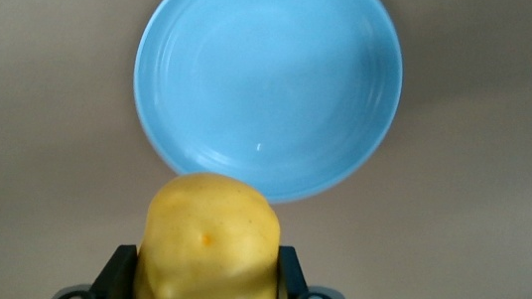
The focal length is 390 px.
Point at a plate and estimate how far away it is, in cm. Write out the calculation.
Position in the image: (267, 67)
Opposite edges: (145, 32), (395, 110)
Size in the image = √((395 − 145)² + (110 − 32)²) = 262 px
Real size ≈ 19.3 cm
Distance = focal length × real size ÷ size in the image = 390 × 19.3 ÷ 262 = 28.7 cm
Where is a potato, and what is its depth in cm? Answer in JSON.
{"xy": [205, 278], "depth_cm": 13.2}
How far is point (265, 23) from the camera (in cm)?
27.9
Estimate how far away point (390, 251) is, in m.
0.38
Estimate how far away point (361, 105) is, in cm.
30.0
